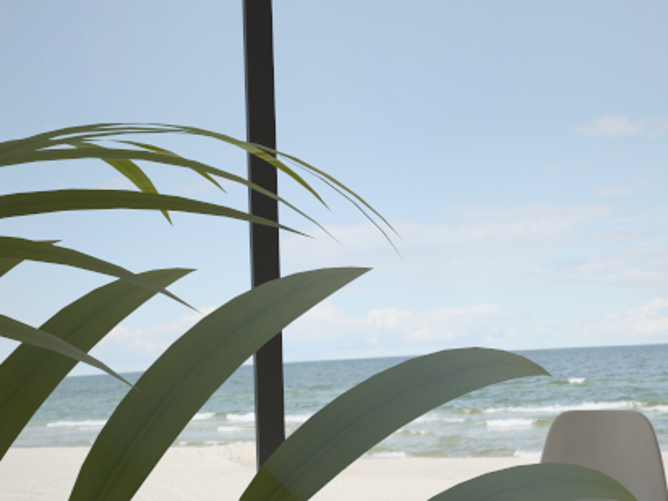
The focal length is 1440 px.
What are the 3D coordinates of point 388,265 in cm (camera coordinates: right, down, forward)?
(55, 15, 1449)

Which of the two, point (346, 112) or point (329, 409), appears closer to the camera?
point (329, 409)

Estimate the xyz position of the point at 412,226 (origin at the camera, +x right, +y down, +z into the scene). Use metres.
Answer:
(0.79, -0.24, 14.49)

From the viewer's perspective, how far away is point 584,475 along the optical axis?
18.1 inches

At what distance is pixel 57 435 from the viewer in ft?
45.8

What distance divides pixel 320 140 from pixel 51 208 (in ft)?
46.2

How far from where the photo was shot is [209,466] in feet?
46.9

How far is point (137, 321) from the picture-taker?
14.2 m

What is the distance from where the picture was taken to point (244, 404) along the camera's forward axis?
47.1 feet

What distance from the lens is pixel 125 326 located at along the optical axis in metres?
14.1

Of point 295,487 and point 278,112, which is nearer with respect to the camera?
point 295,487

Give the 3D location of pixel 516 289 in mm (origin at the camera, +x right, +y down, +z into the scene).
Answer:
(1846, 396, 14486)

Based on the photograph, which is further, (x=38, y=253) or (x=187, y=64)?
(x=187, y=64)

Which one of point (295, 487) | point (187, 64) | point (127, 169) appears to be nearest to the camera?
point (295, 487)

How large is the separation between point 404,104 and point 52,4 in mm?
3580

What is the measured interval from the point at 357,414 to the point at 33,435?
13.9 metres

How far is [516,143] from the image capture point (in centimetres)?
1450

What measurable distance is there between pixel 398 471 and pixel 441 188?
2890mm

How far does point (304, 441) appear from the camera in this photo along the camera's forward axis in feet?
1.28

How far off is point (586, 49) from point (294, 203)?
3.32m

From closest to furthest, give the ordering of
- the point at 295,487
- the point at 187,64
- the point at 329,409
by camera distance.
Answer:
the point at 295,487 < the point at 329,409 < the point at 187,64

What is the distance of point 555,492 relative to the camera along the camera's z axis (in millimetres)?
436

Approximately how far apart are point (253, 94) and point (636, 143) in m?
10.9
